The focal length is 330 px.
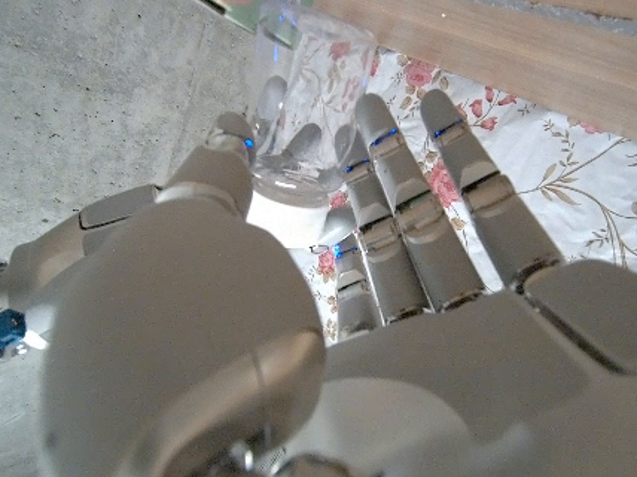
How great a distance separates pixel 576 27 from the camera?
208 mm

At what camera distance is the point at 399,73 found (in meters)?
0.60

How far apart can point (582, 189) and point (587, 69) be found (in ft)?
0.67

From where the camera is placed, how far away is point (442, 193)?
0.54 meters

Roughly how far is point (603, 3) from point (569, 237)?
12.66 inches

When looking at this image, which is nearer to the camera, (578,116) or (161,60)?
(578,116)

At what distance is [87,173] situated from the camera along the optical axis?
750mm

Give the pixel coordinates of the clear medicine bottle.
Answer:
(295, 83)

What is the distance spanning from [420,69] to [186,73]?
50.8 centimetres

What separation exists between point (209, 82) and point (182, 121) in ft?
0.34

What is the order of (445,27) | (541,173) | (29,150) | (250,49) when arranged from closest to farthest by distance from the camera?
(445,27), (541,173), (29,150), (250,49)

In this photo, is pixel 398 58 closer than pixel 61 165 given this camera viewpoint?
Yes

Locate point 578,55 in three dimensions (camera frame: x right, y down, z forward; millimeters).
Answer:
(203, -132, 243)

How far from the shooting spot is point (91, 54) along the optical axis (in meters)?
0.65

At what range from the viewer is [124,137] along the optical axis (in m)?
0.75

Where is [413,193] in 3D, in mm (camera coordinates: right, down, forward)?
(34, -15, 117)

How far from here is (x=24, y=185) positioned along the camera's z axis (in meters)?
0.70

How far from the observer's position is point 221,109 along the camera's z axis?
33.29 inches
